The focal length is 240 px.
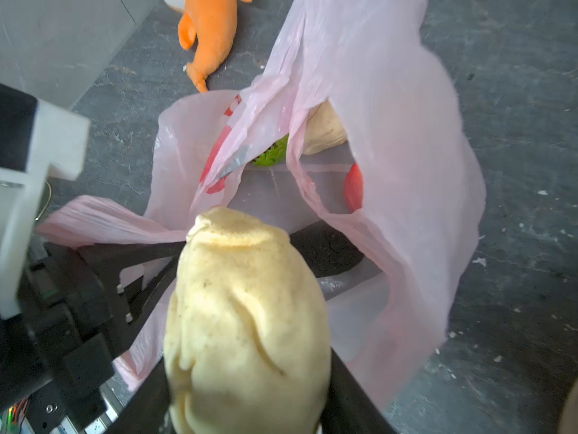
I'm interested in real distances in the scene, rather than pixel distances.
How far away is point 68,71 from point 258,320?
61.6cm

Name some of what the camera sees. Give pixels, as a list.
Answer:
- green bumpy ball [273,154]

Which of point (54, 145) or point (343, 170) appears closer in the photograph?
point (54, 145)

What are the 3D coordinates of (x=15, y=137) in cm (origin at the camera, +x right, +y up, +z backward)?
(-11.6, 3.2, -8.7)

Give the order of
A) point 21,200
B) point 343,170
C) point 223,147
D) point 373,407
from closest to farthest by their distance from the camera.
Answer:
point 373,407
point 21,200
point 223,147
point 343,170

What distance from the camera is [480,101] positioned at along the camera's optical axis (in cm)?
31.3

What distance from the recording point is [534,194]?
0.930 feet

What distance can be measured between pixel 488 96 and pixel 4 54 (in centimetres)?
69.4

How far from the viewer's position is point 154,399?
0.192 ft

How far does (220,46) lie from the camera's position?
0.333 m

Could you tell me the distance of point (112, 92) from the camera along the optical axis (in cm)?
37.6

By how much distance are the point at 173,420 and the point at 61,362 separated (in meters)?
0.072

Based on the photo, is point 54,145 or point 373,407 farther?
point 54,145

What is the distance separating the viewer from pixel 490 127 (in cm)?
30.5

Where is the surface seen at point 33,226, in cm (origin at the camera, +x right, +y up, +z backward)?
(-11.7, -0.4, -9.5)

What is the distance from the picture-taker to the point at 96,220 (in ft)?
0.368

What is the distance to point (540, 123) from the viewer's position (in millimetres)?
301

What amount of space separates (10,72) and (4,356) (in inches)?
20.42
